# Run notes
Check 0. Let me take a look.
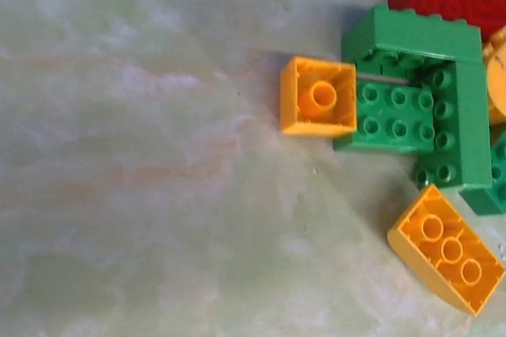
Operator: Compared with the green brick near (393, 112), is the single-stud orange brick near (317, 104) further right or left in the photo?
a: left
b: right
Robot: a
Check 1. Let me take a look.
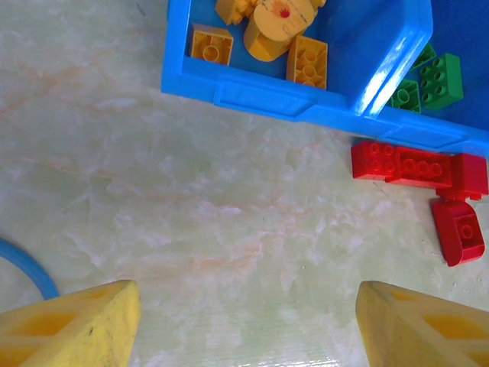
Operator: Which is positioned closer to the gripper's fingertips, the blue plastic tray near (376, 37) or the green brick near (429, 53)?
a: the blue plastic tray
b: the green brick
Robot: a
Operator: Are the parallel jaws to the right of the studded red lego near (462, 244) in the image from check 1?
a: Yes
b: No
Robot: b
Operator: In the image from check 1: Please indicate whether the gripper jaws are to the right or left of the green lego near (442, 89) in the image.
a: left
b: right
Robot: a
